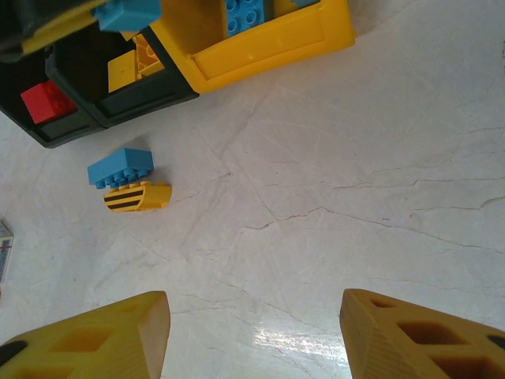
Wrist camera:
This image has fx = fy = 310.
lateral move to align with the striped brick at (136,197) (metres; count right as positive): -0.102
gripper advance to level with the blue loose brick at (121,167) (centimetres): 19.8
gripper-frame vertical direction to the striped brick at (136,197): down
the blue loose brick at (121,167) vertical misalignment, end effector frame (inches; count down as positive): 1.4
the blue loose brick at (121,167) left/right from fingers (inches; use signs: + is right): -4.8
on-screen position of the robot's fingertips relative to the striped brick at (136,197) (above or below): below
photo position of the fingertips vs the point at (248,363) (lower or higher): higher
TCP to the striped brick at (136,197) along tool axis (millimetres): 176
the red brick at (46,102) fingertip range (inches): 12.5
